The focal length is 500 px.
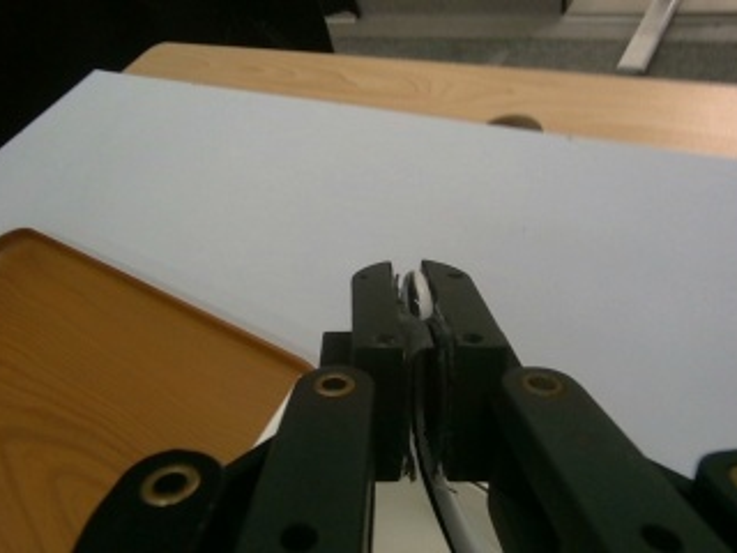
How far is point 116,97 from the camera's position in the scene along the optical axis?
0.567 meters

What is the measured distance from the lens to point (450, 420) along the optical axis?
0.078m

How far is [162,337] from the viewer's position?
327 mm

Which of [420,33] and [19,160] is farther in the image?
[420,33]

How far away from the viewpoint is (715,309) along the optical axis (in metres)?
0.250

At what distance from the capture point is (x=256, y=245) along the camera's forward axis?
0.362 metres

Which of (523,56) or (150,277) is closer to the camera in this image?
(150,277)

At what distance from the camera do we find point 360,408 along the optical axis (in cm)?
6.5

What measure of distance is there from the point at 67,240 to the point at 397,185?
0.287 meters

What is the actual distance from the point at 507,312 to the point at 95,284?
0.990ft

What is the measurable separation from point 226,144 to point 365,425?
0.433m

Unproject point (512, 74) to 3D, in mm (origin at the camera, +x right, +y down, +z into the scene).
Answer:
(126, -177, 438)

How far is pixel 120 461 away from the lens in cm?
27.9

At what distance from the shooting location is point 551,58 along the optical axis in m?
1.446

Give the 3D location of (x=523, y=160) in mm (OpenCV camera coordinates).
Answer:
(107, -80, 346)

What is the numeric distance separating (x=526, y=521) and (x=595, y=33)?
5.618 feet

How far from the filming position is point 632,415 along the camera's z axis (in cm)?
23.0

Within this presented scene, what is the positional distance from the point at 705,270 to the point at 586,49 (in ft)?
4.619

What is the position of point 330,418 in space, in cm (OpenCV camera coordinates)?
(-0.5, 1.8, 6.3)

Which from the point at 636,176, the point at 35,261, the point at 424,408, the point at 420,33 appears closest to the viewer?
the point at 424,408

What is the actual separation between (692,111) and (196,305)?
37.8 centimetres

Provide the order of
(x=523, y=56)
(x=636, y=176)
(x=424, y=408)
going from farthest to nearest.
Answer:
(x=523, y=56)
(x=636, y=176)
(x=424, y=408)

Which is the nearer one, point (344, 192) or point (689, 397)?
point (689, 397)
